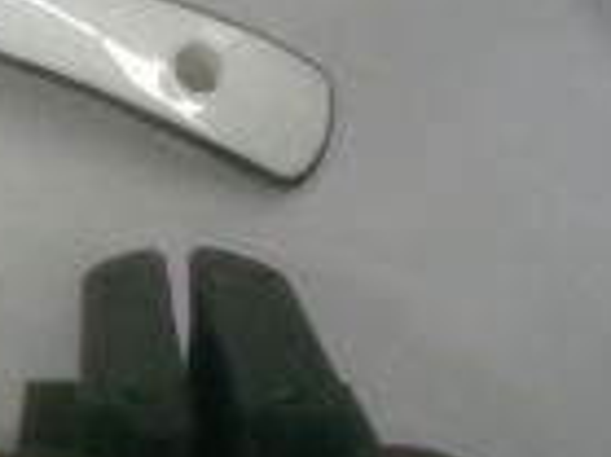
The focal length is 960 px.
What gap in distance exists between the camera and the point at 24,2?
113mm

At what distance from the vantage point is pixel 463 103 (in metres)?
0.139

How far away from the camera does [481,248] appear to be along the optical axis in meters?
0.136

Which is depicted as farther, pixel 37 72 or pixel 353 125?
pixel 353 125

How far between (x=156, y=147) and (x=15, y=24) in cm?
2.6

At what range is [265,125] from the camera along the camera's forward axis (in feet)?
0.403

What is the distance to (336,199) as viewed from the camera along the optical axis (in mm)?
133

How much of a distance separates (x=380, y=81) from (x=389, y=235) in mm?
21

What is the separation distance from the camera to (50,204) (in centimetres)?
12.3

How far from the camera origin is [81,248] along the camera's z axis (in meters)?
0.123

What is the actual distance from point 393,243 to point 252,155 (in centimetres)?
2.4

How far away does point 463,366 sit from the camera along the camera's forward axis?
13.3 cm

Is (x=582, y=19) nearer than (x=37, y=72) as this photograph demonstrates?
No

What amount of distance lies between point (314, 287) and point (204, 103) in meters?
0.029

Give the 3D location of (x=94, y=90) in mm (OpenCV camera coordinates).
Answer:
(-26, -17, 115)

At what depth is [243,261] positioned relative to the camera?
9.6 centimetres

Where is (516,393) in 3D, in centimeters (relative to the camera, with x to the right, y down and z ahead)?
(2.7, 2.2, 13.4)

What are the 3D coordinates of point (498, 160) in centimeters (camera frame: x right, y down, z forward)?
(2.5, -0.9, 13.9)

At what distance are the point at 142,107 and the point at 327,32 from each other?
32 millimetres

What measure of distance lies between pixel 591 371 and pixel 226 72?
63 millimetres
